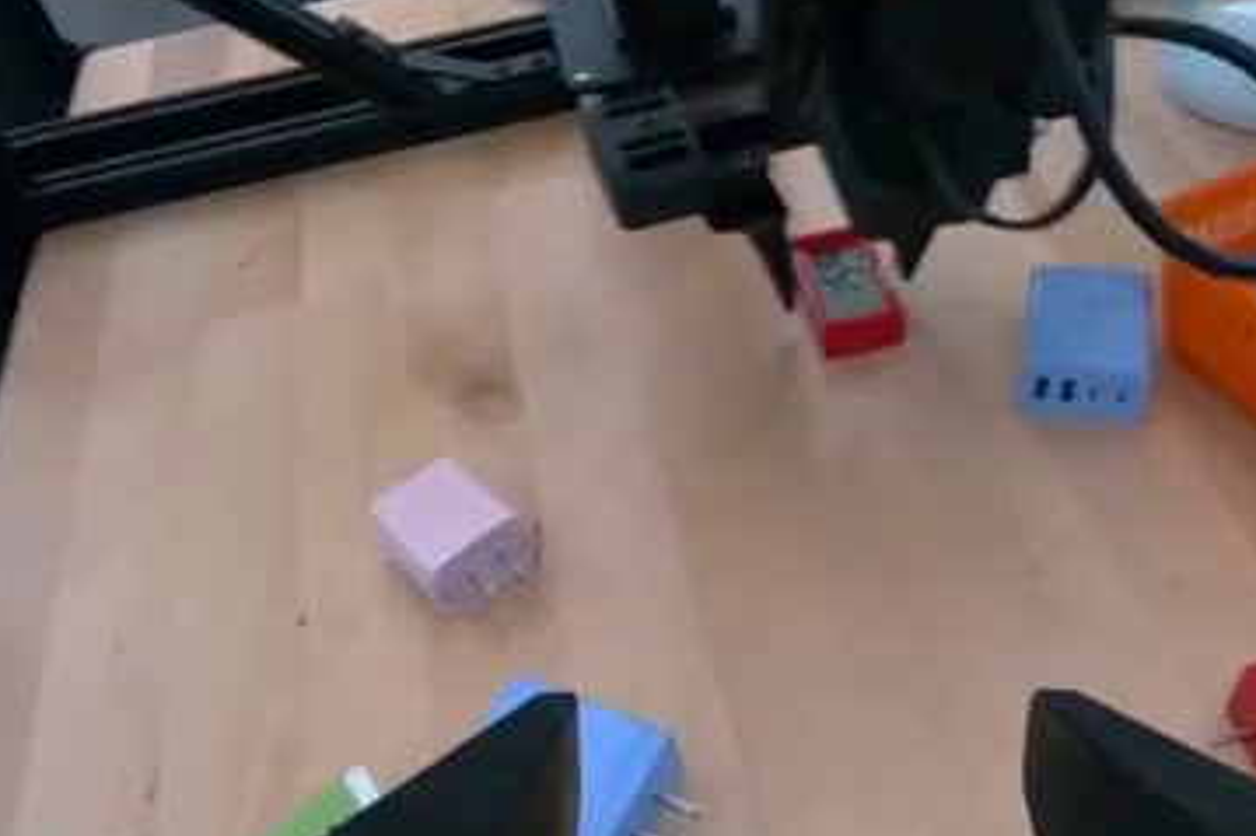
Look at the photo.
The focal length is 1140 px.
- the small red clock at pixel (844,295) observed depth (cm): 46.6
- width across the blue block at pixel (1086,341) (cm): 4.7
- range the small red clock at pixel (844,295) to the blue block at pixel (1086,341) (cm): 10.1
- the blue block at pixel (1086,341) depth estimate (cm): 41.4
